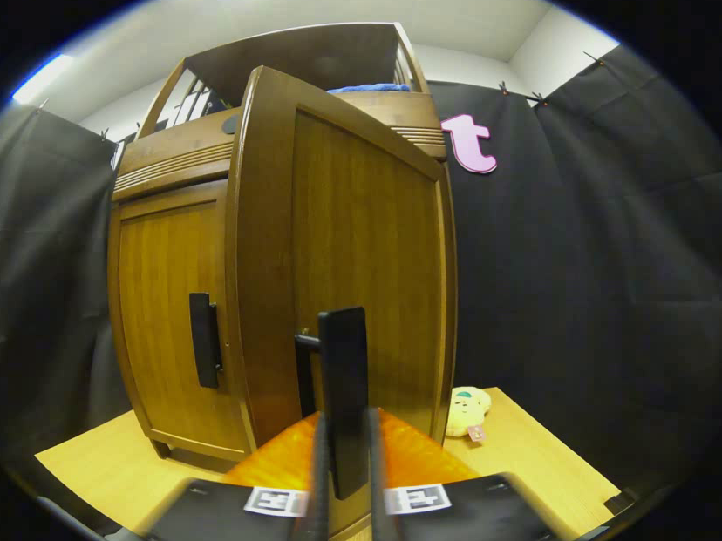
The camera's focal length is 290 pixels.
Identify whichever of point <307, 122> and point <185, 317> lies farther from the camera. point <185, 317>
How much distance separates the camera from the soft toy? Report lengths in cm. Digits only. 60.7
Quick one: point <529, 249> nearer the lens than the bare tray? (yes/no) not found
